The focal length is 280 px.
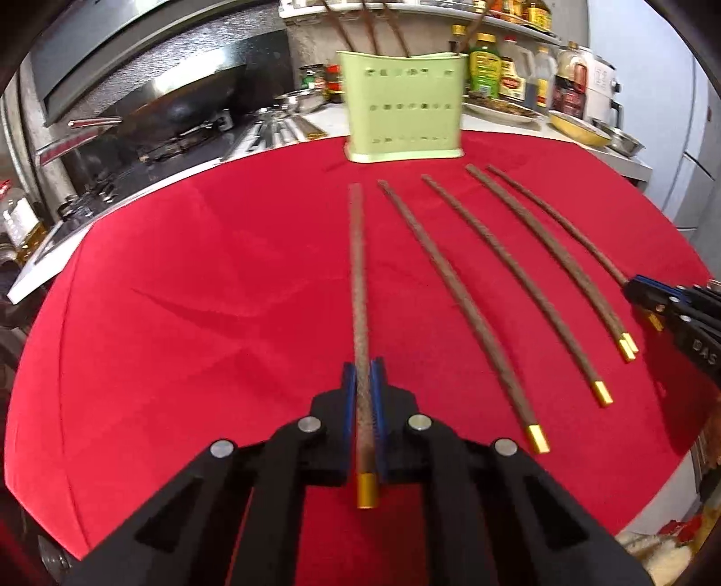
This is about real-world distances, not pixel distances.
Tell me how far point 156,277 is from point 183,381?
122mm

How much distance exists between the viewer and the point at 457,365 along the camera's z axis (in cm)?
13.3

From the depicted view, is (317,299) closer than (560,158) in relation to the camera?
Yes

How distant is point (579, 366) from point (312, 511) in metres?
0.159

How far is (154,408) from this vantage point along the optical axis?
0.126 m

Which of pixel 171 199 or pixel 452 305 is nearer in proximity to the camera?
pixel 452 305

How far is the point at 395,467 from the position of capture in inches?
2.55

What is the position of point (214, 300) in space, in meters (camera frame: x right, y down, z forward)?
(-0.102, -0.002, 0.175)

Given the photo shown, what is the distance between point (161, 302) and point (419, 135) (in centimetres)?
31.1

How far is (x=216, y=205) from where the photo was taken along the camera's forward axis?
0.265 meters

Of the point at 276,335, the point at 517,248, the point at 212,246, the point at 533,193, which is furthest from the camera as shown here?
the point at 533,193

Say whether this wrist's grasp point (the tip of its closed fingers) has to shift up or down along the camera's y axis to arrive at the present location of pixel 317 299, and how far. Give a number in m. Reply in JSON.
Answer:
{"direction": "up", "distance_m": 0.037}

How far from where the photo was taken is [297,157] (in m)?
0.323

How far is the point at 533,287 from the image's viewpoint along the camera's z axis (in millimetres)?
155

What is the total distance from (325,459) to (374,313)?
0.329 ft

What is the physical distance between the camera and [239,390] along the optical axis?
134 mm

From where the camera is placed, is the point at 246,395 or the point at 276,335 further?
the point at 276,335

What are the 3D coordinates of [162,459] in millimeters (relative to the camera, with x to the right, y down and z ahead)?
(-109, 86, 106)

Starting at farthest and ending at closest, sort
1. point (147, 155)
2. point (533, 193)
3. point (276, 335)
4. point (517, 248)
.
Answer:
point (147, 155)
point (533, 193)
point (517, 248)
point (276, 335)

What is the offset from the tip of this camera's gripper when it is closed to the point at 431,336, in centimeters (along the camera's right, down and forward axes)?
(3.9, -1.7, 1.5)

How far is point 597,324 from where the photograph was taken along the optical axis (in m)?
0.136

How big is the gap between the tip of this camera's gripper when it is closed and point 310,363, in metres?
0.028

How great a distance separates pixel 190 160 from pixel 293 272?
42.7cm

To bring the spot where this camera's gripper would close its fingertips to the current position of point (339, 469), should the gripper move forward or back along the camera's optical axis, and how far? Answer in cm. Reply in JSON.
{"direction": "back", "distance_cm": 6.7}

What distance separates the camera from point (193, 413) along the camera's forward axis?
12.5 centimetres

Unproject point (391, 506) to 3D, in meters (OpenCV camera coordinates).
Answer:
(0.014, 0.086, 0.095)

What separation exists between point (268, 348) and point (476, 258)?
0.147 m
